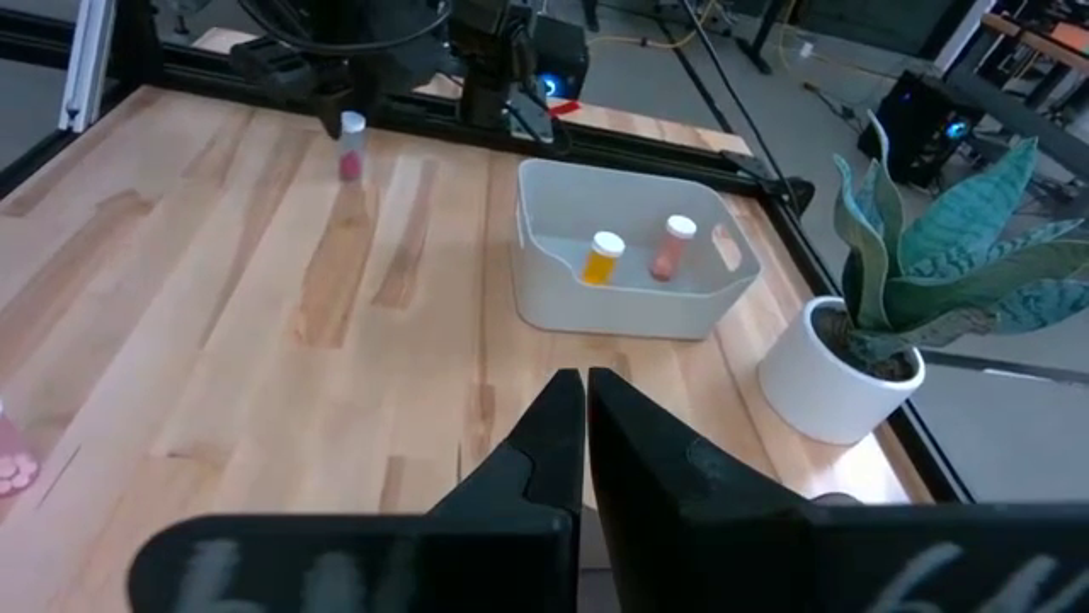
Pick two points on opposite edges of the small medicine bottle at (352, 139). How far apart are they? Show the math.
Real size: about 6.5 cm
Endpoints: (352, 111), (352, 179)
Size in the image = 179 - 111 = 68 px
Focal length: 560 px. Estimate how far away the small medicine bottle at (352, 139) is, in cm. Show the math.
Depth = focal length * real size / size in the image = 560 * 6.5 / 68 = 53.5 cm
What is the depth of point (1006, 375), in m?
2.065
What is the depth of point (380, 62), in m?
0.420
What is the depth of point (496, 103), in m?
0.619
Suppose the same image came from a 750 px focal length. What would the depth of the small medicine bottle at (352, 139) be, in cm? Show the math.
Depth = focal length * real size / size in the image = 750 * 6.5 / 68 = 71.7 cm
